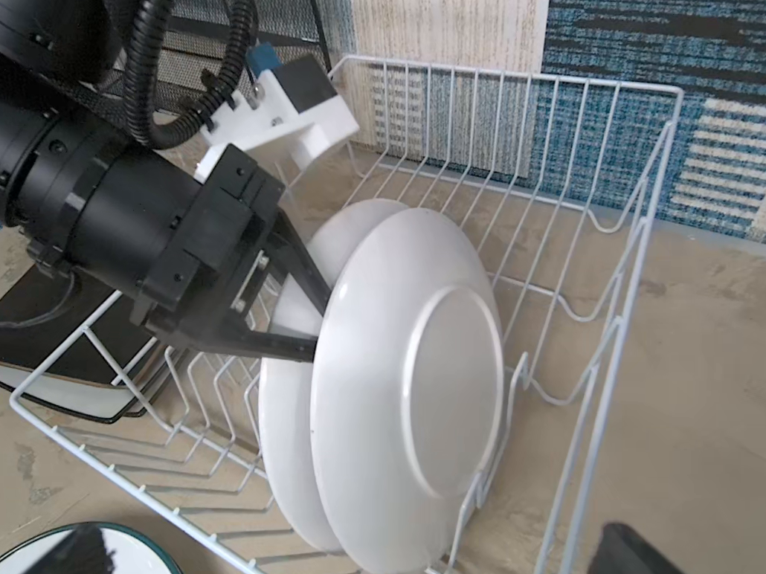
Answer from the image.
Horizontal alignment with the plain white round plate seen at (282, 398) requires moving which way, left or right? left
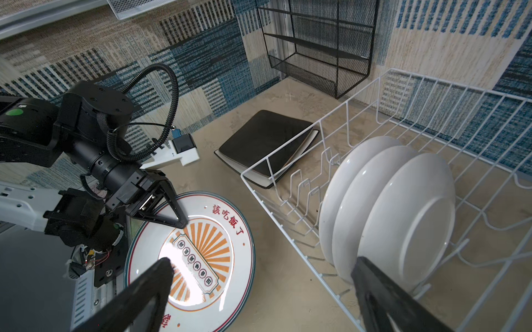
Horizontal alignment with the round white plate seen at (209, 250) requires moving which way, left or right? left
